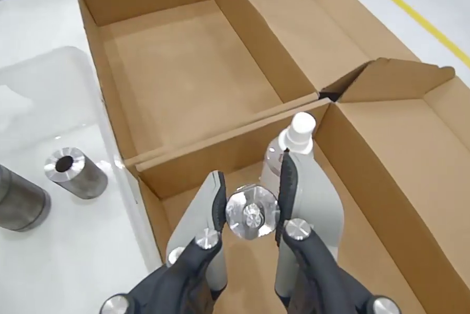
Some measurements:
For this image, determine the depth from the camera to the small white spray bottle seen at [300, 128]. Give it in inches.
6.5
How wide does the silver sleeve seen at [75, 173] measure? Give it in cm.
3.8
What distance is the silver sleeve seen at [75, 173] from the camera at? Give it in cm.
23.9
